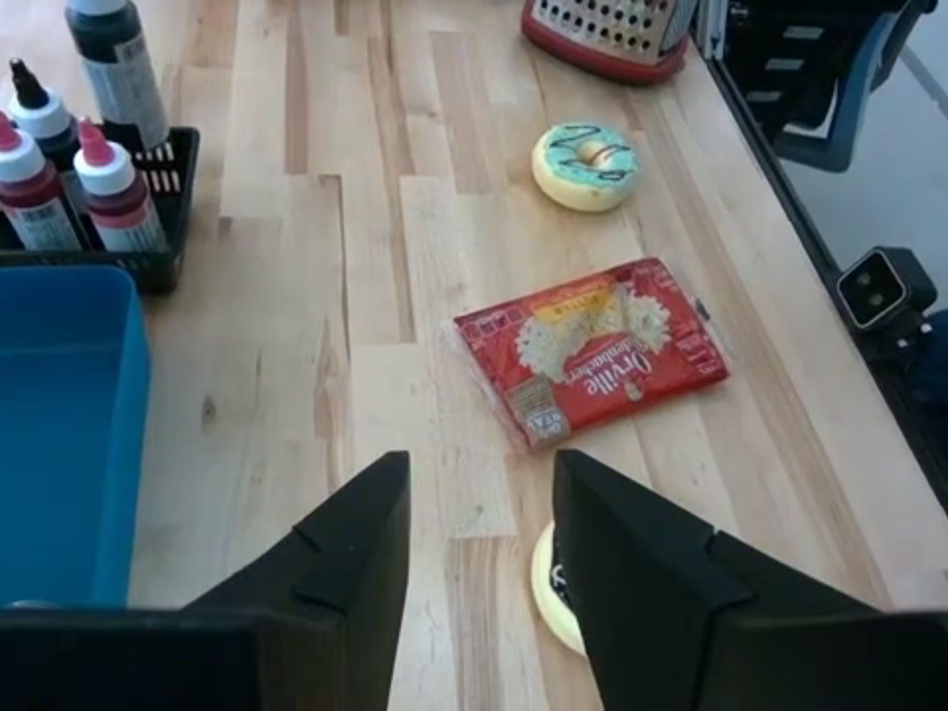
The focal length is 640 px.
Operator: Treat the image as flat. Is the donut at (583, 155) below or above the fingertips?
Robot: The donut at (583, 155) appears above the fingertips in the image.
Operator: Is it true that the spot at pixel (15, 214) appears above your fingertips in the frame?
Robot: Yes.
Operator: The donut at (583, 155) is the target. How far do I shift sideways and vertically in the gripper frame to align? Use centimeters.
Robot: It's 10.8cm to the right and 3.7cm up.
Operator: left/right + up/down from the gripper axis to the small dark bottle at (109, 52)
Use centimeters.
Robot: You'd move 17.5cm to the left and 9.4cm up.
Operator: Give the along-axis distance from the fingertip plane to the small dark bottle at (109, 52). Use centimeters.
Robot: Around 26.5cm forward.
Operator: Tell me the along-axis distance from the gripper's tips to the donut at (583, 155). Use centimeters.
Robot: I'd say 42.1cm.
